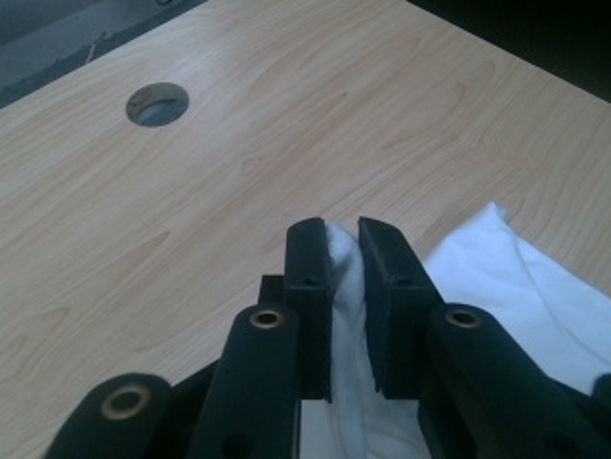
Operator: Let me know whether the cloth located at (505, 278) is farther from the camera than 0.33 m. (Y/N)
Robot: N
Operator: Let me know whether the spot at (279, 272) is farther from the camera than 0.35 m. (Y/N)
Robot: N
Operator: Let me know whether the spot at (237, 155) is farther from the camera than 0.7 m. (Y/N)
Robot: N
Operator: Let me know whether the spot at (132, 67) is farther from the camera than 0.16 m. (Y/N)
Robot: Y
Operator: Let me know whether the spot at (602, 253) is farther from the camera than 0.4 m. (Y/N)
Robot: N
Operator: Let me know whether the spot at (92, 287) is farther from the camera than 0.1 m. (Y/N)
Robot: Y
